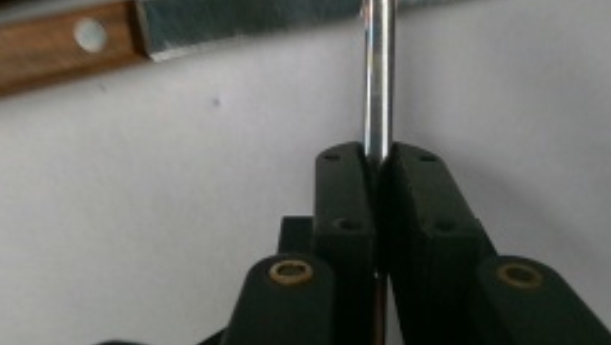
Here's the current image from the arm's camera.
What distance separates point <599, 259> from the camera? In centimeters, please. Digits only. 11.3
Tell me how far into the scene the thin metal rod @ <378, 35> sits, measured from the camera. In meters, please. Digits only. 0.097
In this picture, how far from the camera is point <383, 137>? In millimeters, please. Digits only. 97
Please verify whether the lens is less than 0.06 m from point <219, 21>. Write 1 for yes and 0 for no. 0
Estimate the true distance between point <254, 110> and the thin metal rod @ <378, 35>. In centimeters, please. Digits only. 3.2
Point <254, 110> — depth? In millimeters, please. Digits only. 115
